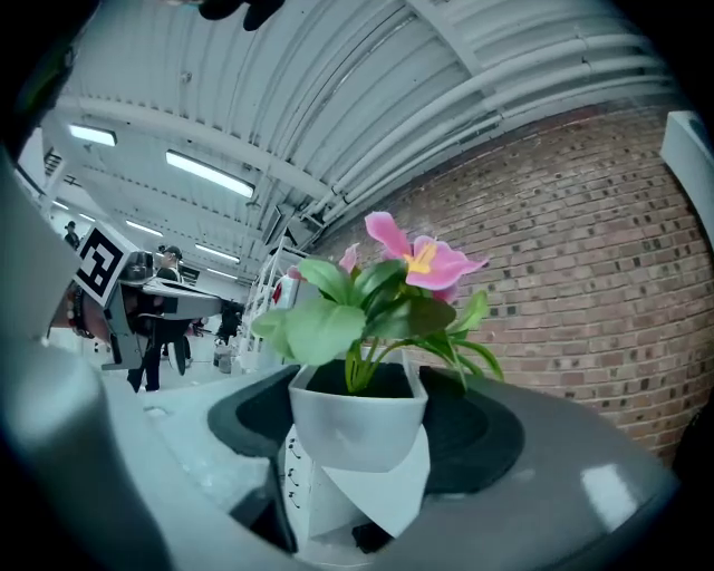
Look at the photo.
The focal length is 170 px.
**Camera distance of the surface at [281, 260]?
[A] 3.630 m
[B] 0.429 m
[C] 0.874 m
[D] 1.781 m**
D

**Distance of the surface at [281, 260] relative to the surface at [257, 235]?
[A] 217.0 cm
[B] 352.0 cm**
A

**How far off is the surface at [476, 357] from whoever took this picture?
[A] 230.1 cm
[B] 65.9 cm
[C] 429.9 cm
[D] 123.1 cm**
B

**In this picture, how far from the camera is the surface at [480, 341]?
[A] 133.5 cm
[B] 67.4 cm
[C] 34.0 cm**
B

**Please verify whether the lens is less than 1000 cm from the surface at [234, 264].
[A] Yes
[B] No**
A

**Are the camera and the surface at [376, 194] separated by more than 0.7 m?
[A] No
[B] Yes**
B

